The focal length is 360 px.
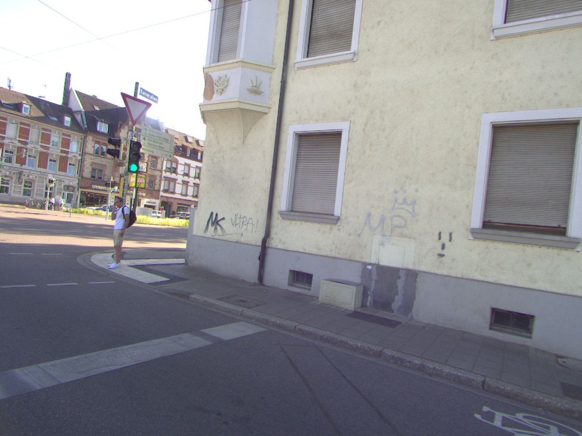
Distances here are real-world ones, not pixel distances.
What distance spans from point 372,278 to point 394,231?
96 cm

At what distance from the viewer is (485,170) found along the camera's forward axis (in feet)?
19.5

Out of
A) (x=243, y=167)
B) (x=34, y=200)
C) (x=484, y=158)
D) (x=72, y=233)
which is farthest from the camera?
(x=34, y=200)

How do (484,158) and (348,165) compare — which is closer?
(484,158)

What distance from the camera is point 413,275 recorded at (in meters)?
6.41

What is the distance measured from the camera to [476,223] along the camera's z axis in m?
5.96

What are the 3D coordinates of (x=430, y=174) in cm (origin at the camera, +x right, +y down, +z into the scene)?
(255, -75, 647)

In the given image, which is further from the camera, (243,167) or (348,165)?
(243,167)

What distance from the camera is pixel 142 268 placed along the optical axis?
30.3ft

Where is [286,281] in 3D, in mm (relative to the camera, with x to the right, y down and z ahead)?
(-100, 1365, 7940)

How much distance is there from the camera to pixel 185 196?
71.8 metres

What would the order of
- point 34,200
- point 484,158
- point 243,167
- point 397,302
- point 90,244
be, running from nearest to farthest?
point 484,158
point 397,302
point 243,167
point 90,244
point 34,200

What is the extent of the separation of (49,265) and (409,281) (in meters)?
7.95

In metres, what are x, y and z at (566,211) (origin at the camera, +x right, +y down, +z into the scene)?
(4.31, -0.09, 5.41)

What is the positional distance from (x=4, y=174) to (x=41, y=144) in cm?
601

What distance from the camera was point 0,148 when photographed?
47428 mm

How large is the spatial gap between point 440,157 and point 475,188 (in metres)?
0.80

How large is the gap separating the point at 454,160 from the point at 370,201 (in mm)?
1684

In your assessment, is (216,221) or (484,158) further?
(216,221)

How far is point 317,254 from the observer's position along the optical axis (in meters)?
7.65

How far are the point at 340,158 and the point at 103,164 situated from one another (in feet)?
196

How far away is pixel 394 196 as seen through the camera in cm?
678

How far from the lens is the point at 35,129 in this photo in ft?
166
